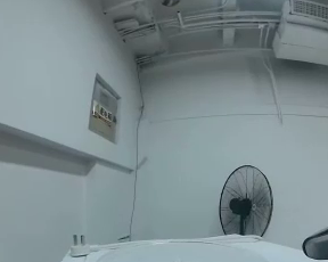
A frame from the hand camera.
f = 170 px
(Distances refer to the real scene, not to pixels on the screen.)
Give an estimate of the distance between pixel column 325, row 107 and pixel column 146, row 157. No need to be exact. Write numbers in words.
Answer:
two hundred thirty-seven centimetres
At what distance from the camera does pixel column 214, row 205 appear? No need to be exact. Write numbers in words.
Answer:
one hundred sixty-six centimetres
How far from pixel column 214, row 205 is pixel column 246, row 196? No need to be exact. Write numbers in words.
Answer:
thirty-nine centimetres
Work out which of pixel column 325, row 107 and pixel column 49, row 251 is closer to the camera.
Answer:
pixel column 49, row 251
Along the viewing direction, how far away is pixel column 168, row 205? No need to be exact. Write numbers in words.
Answer:
one hundred seventy-eight centimetres
